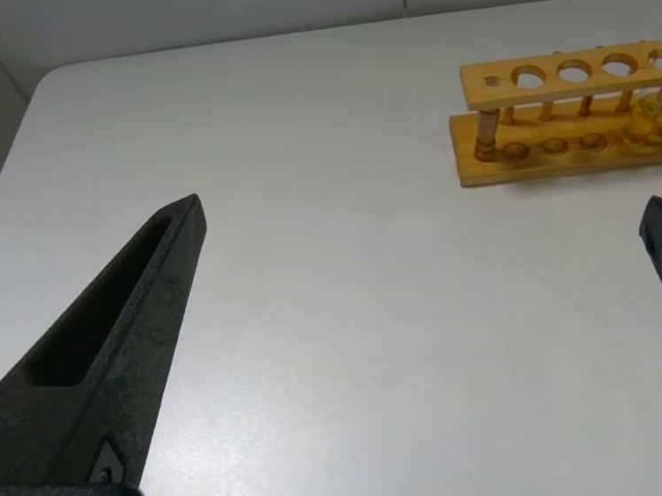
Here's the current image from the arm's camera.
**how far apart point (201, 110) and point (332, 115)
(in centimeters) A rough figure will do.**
12 centimeters.

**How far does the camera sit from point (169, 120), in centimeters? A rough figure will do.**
53 centimeters.

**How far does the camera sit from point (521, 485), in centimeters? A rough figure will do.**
31 centimeters.

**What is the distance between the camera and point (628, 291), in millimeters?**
355 millimeters.

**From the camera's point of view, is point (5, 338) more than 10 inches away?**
Yes.

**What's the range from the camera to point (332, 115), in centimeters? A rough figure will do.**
49 centimeters.

